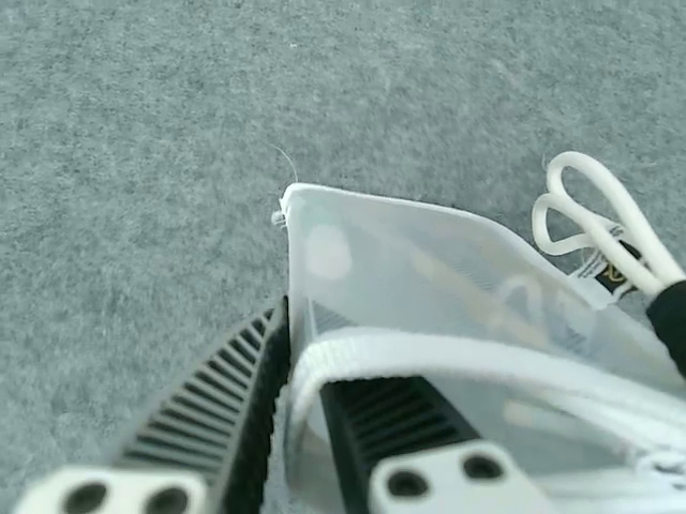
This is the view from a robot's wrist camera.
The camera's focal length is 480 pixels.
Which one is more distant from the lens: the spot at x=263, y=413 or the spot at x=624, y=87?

spot at x=624, y=87

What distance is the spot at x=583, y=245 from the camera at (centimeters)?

28.2

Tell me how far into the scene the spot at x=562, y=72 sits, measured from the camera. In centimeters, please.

39.9

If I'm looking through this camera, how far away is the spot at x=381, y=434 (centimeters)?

8.7

